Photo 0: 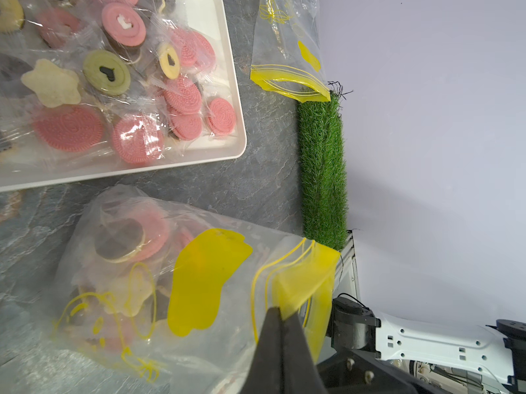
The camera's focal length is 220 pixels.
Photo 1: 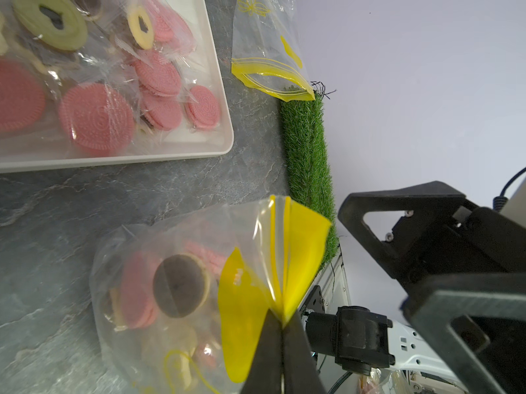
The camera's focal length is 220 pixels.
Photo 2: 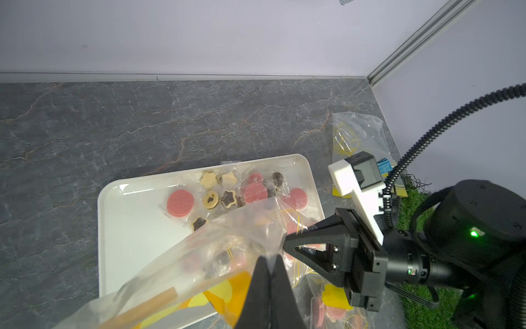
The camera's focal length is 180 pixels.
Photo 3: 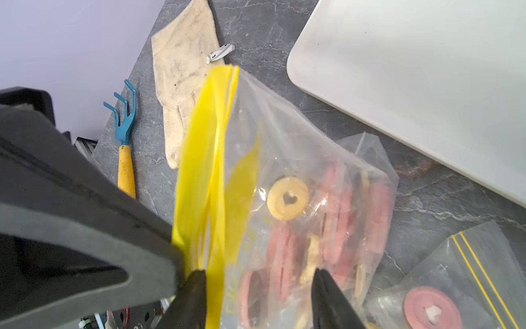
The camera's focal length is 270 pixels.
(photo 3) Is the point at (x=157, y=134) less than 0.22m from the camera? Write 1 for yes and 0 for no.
0

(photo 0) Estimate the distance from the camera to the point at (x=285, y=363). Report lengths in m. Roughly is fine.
I'd estimate 0.06m.

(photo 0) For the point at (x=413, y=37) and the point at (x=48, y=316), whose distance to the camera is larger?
I'd go with the point at (x=413, y=37).

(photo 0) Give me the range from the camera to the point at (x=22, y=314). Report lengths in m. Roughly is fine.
About 0.18m.

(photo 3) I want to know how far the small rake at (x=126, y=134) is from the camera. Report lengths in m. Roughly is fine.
Around 0.45m.

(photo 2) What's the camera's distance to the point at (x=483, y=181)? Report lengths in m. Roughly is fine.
0.16m or so.

